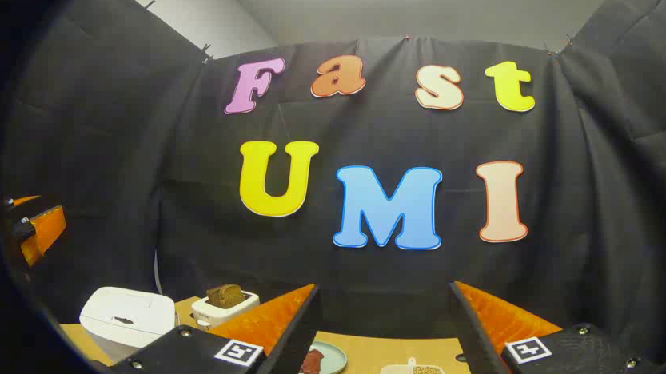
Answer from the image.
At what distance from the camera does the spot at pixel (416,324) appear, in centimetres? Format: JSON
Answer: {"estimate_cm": 72.4}
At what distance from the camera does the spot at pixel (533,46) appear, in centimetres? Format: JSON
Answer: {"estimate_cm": 90.0}
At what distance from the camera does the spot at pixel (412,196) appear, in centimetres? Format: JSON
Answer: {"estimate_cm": 81.5}
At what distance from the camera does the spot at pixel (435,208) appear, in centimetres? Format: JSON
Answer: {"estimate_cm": 78.6}
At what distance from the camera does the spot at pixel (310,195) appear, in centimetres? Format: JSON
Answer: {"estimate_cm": 90.3}
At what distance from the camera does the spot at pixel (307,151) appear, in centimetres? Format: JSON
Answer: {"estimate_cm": 93.8}
